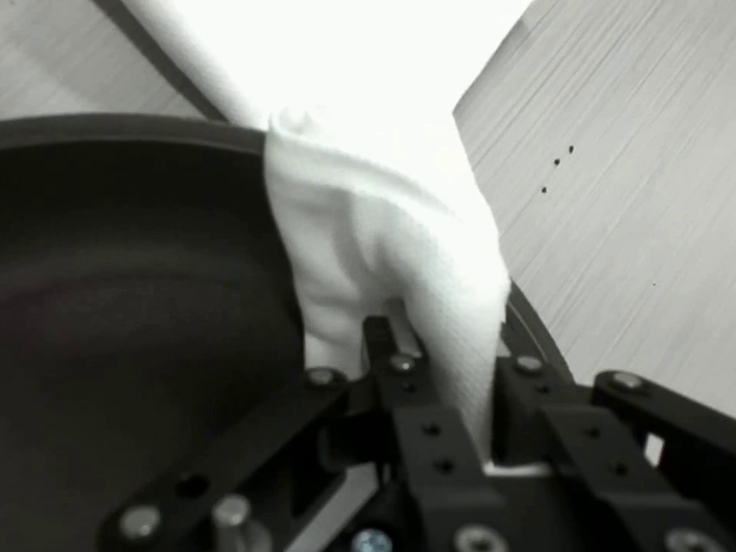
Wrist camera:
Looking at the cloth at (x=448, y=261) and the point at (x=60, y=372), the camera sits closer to the cloth at (x=448, y=261).
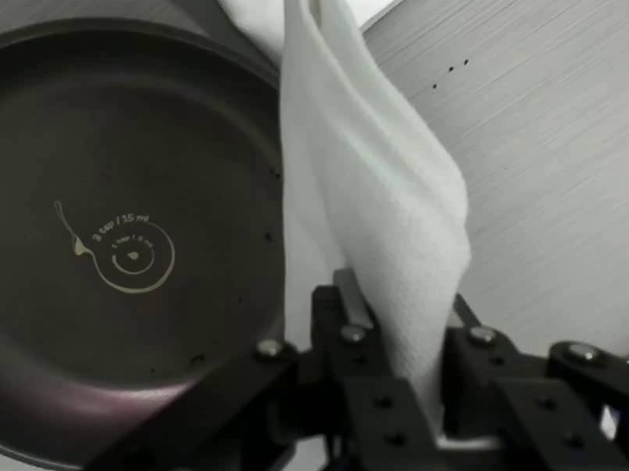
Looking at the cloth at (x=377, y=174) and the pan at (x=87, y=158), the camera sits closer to the cloth.
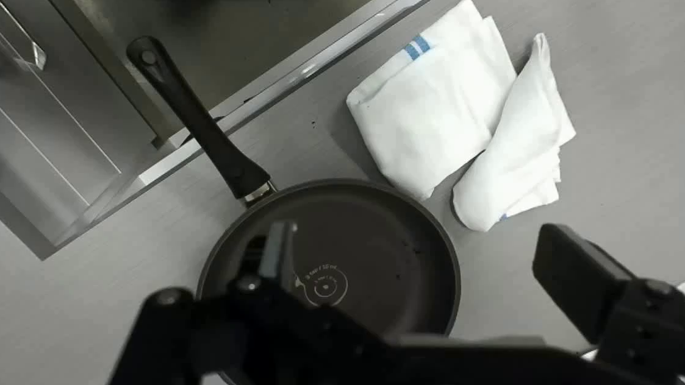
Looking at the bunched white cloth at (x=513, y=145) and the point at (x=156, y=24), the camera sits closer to the bunched white cloth at (x=513, y=145).
